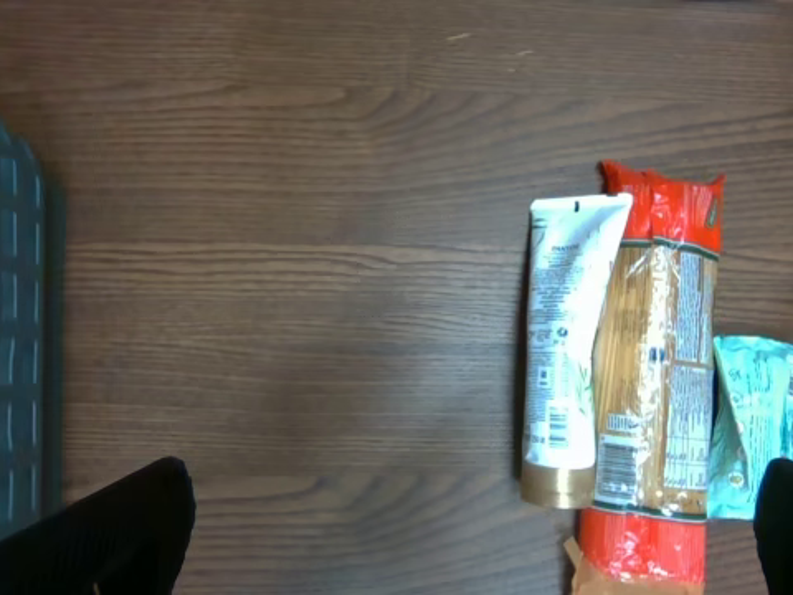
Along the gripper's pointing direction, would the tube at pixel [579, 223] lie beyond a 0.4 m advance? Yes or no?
No.
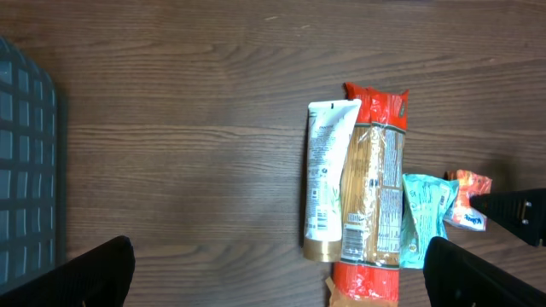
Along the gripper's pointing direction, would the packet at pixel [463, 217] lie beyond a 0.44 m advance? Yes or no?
No.
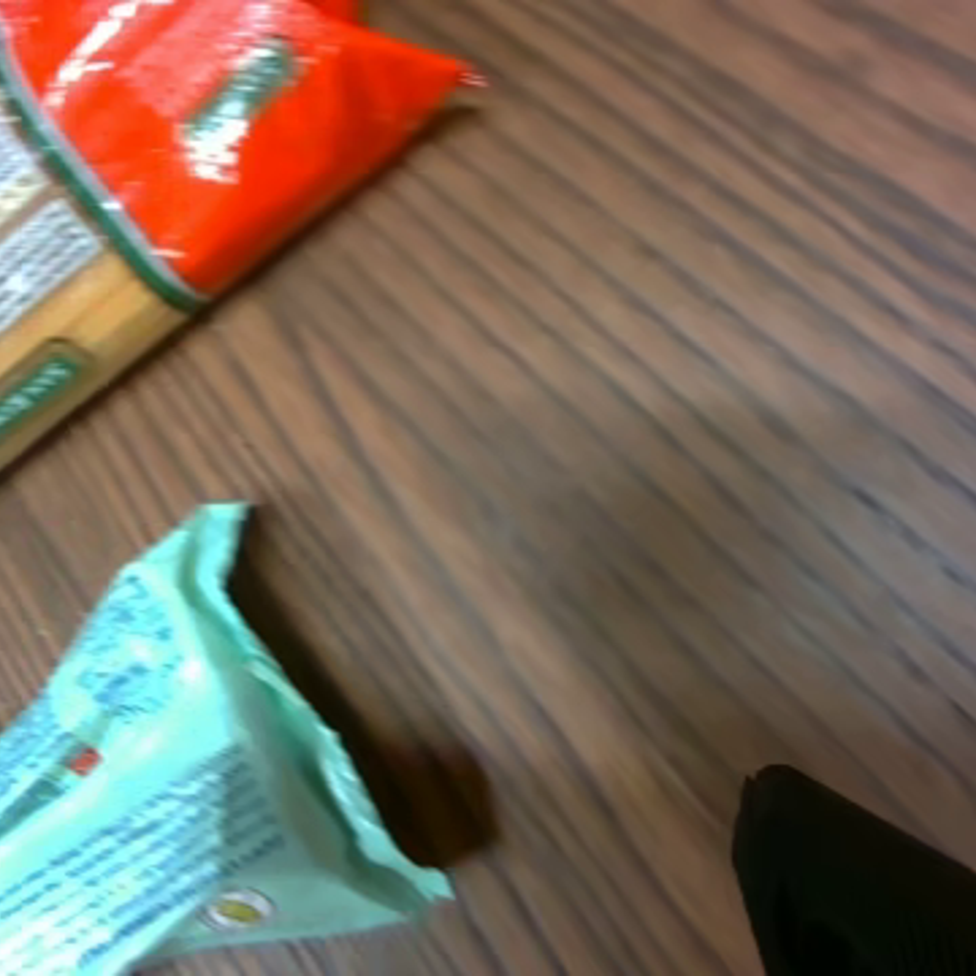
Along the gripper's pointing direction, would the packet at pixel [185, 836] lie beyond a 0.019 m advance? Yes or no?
Yes.
